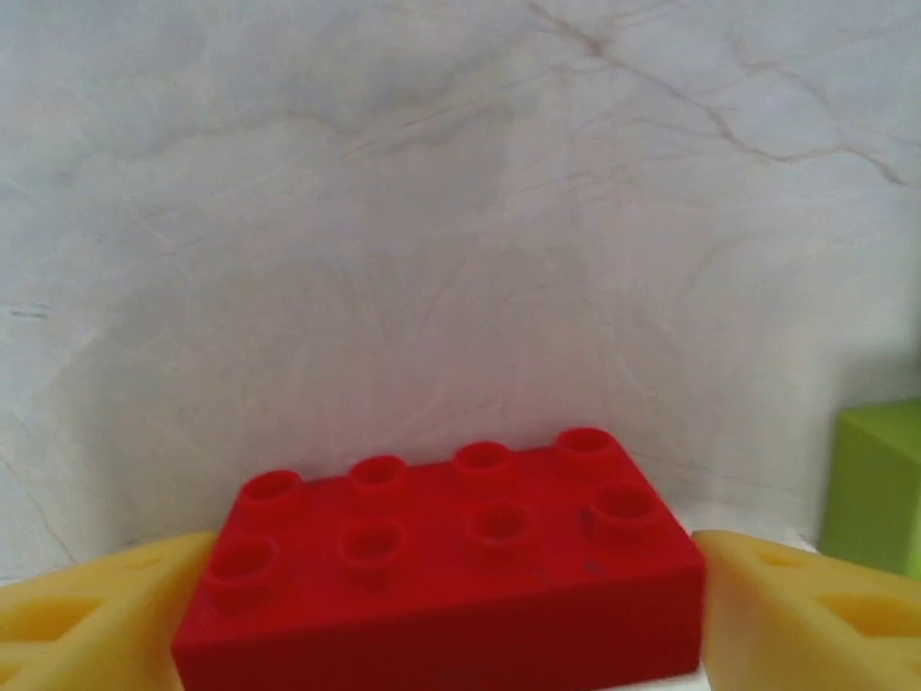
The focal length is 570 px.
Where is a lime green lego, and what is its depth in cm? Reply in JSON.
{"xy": [871, 529], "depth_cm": 9.4}
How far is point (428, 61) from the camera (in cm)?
7.4
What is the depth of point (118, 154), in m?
0.074
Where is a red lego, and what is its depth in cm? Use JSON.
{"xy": [491, 569], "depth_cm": 7.1}
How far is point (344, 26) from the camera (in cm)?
7.1
